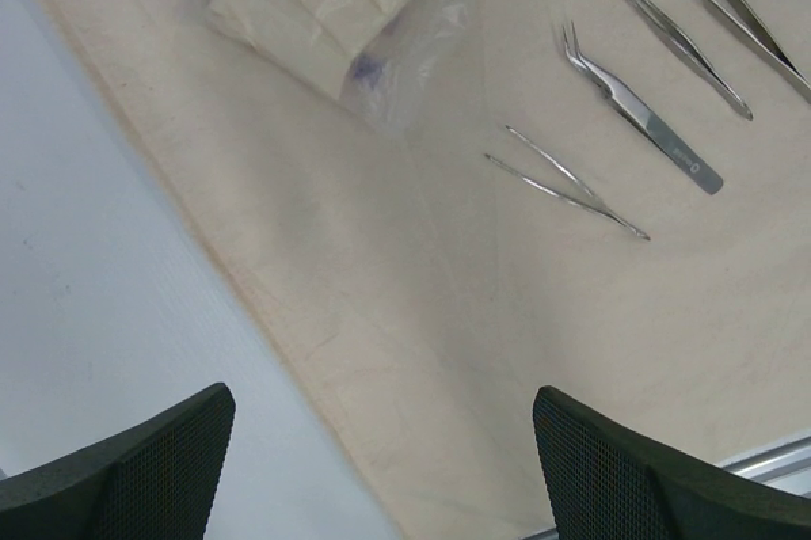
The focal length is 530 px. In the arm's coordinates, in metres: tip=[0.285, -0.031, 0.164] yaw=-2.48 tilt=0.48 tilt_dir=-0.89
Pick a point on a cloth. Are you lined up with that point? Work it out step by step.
Cloth: pixel (421, 286)
Going straight down, the gripper lands at: (387, 256)
Offset right in the image ≈ 0.019 m
Offset up in the image ≈ -0.018 m
Image right, in the arm's axes = (cos(yaw), sin(yaw)) = (cos(-2.48), sin(-2.48)) = (-0.789, -0.614)
Image up, in the arm's axes = (-sin(yaw), cos(yaw)) = (0.614, -0.789)
Move = offset right × image right + offset up × image up = 0.019 × (-0.789, -0.614) + (-0.018) × (0.614, -0.789) = (-0.026, 0.003) m
Target = tip + move = (0.285, -0.031) + (-0.026, 0.003) = (0.259, -0.028) m
Distance to move = √((-0.026)² + 0.003²) = 0.026 m
Lined up (within 0.02 m)? 0.026 ≥ 0.02, so no
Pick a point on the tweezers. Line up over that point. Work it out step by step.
Tweezers: pixel (596, 205)
Going straight down, the gripper lands at: (387, 256)
Offset right in the image ≈ 0.110 m
Offset up in the image ≈ 0.029 m
Image right, in the arm's axes = (cos(yaw), sin(yaw)) = (cos(-2.48), sin(-2.48)) = (-0.789, -0.614)
Image up, in the arm's axes = (-sin(yaw), cos(yaw)) = (0.614, -0.789)
Move = offset right × image right + offset up × image up = 0.110 × (-0.789, -0.614) + 0.029 × (0.614, -0.789) = (-0.069, -0.090) m
Target = tip + move = (0.285, -0.031) + (-0.069, -0.090) = (0.216, -0.121) m
Distance to move = √((-0.069)² + (-0.090)²) = 0.113 m
Lined up before the move (within 0.02 m)? 0.113 ≥ 0.02, so no
